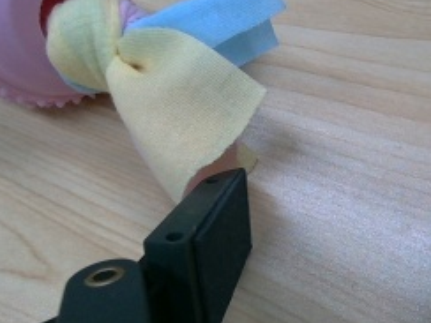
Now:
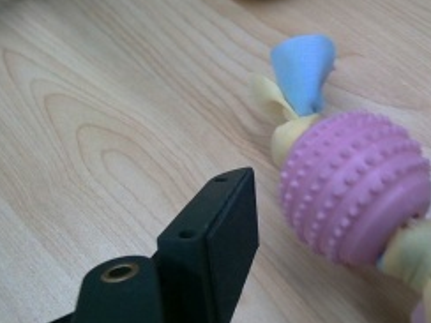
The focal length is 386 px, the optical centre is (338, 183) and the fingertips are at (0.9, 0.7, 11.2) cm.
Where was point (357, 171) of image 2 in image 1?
out of view
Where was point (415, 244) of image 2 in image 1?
[76, 19]
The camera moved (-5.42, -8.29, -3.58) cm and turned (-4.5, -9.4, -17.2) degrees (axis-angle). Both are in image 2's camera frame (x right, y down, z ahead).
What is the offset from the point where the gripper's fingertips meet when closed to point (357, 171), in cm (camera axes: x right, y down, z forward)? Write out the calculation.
In image 1: out of view, so can't triangulate
Depth by eye ~ 12.0 cm
Right of the camera = (x - centre x) * depth / focal length = (357 - 338) * 12.0 / 386 = 0.6 cm
Down from the camera = (y - centre y) * depth / focal length = (171 - 183) * 12.0 / 386 = -0.4 cm
From the fingertips = (right, down, depth) - fingertips = (0.6, -0.4, 12.0) - (0.9, 0.7, 11.2) = (-0.3, -1.1, 0.8) cm
Between the fingers? maybe
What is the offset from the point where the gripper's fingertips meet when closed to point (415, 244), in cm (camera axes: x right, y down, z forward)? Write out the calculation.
In image 1: (76, 19)
Lens distortion: small
Corrected for the turn = (76, 19) rotated by (4.5, 9.4, 17.2) degrees = (210, -62)
Disparity in y = -62 - 244 = -306 px
Pixels from centre = -62 - 183 = -245 px
Depth = (focal length * move down - pixels from centre * move ahead) / disparity = (386 * (-8.29) - (-245) * (-3.58)) / (-306) = (-3199.94 - 877.1) / (-306) = -4077.04 / (-306) = 13.3 cm
Right of the camera = (x - centre x) * depth / focal length = (415 - 338) * 13.3 / 386 = 2.7 cm
Down from the camera = (y - centre y) * depth / focal length = (244 - 183) * 13.3 / 386 = 2.1 cm
From the fingertips = (right, down, depth) - fingertips = (2.7, 2.1, 13.3) - (0.9, 0.7, 11.2) = (1.8, 1.4, 2.1) cm
Between the fingers? no
